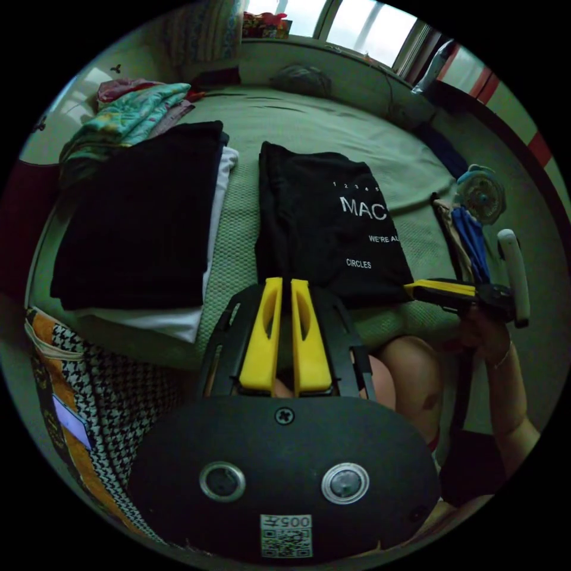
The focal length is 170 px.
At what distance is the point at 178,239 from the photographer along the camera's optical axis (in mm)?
241

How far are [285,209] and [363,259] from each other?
197 millimetres

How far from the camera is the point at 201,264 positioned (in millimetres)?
269

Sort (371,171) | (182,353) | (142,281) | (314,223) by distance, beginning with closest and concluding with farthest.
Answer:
(142,281) → (182,353) → (314,223) → (371,171)

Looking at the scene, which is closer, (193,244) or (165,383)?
(193,244)

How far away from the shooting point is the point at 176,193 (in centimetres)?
23.1

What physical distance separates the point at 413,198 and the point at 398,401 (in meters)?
0.627

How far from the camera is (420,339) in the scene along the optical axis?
1.004 ft

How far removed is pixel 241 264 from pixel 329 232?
193 millimetres

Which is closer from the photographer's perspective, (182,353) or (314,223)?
(182,353)

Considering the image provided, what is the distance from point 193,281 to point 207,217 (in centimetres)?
12.7

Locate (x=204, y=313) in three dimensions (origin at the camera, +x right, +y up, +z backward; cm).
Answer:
(-15.4, -4.2, -27.7)

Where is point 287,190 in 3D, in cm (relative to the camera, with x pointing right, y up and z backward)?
(-0.4, 22.2, -33.5)

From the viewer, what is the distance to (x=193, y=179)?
24.5cm

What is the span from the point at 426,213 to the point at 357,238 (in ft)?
1.270

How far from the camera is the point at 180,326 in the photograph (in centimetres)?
24.4

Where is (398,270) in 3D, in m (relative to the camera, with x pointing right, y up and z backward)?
(0.256, 0.044, -0.338)

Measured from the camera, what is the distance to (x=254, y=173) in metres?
0.348

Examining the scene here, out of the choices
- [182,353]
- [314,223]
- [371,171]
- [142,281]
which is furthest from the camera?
[371,171]

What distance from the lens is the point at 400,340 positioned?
314mm

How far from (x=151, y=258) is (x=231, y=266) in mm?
146

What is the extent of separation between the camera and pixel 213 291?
0.289m

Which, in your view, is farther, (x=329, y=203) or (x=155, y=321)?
(x=329, y=203)
